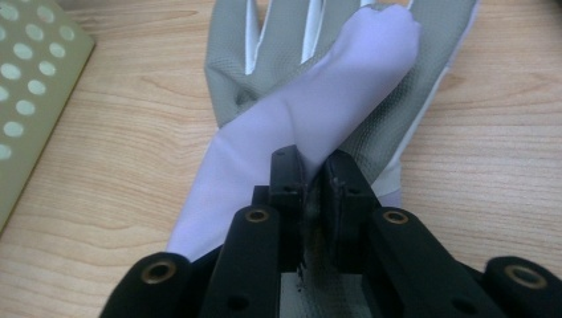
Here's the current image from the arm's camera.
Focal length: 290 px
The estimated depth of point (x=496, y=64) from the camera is 14 centimetres.
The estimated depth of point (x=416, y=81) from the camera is 10 centimetres.
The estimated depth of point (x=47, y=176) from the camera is 18 centimetres.
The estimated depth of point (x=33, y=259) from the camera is 16 centimetres.
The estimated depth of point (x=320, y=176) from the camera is 10 centimetres.
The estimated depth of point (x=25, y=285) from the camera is 15 centimetres.
